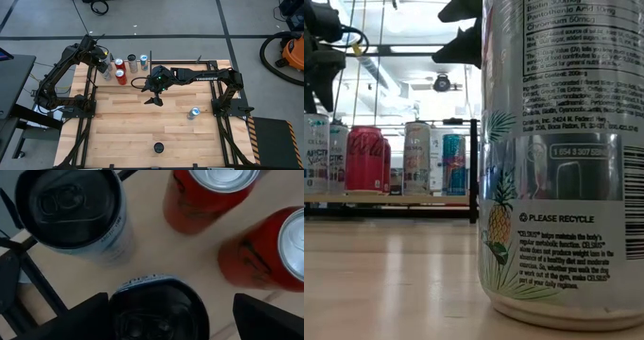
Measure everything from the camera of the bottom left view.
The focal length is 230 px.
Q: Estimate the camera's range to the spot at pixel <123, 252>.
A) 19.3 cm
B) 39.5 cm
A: A
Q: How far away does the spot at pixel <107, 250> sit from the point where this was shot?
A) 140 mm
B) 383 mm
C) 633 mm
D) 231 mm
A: A
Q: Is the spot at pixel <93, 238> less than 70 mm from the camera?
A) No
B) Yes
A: A
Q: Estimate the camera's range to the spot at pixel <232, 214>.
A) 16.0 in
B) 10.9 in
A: B
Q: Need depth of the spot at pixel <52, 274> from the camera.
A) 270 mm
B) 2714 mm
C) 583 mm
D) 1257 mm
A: A
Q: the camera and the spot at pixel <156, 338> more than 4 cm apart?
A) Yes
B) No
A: A
